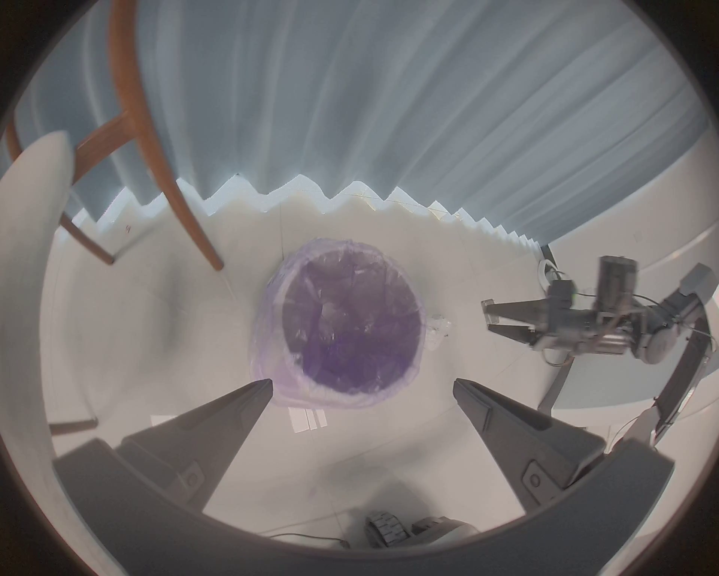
Q1. Roughly how far is the surface at column 510, row 137 from the surface at column 396, row 379 in the actual scene in inches? Use a full sentence.
A1. The surface at column 396, row 379 lies at a distance from the surface at column 510, row 137 of about 28.1 inches.

Q2. Roughly how far is the surface at column 509, row 241 from the surface at column 390, row 160 in the actual scene in inches? Use a full sentence.
A2. The surface at column 390, row 160 lies at a distance from the surface at column 509, row 241 of about 43.5 inches.

Q3. Roughly how far is the surface at column 225, row 154 from the surface at column 252, row 132 in the actual scene in inches? Use a full sentence.
A3. The surface at column 252, row 132 lies at a distance from the surface at column 225, row 154 of about 4.7 inches.

